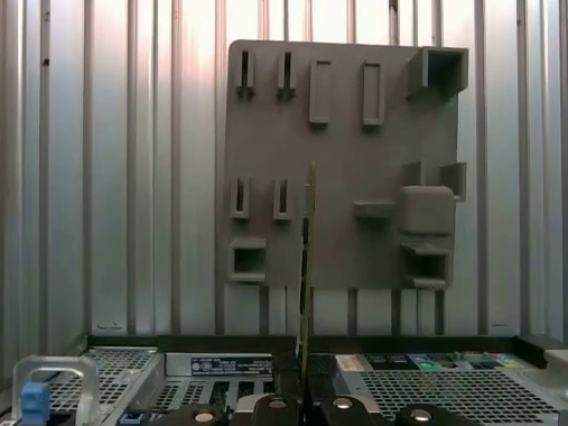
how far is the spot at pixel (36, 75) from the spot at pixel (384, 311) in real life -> 37.9 centimetres
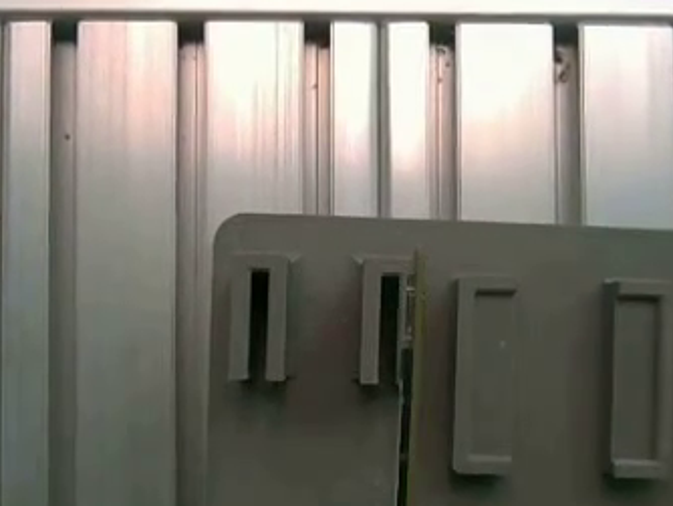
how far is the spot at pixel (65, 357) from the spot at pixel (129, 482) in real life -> 4.4 centimetres
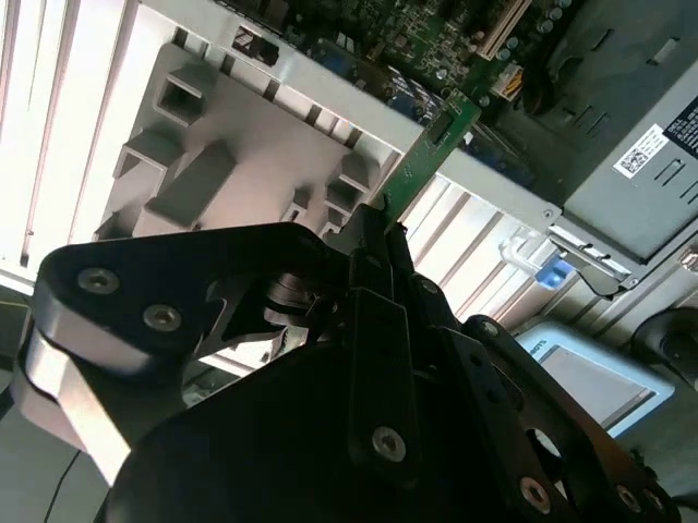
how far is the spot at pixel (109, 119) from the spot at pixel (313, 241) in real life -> 34.1 centimetres
